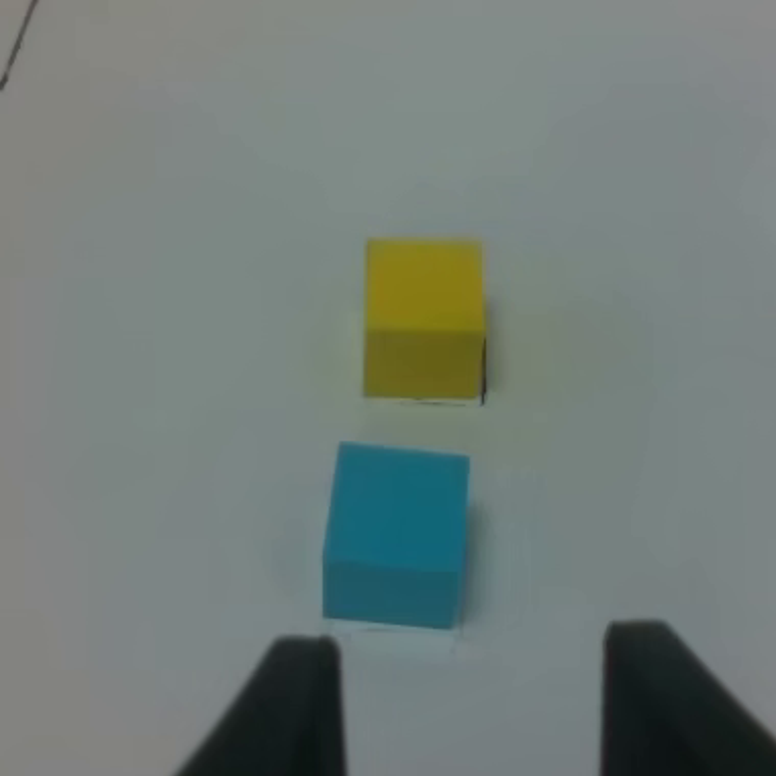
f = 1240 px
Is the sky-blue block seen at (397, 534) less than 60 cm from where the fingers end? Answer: Yes.
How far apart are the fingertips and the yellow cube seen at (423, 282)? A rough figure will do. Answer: 31 cm.
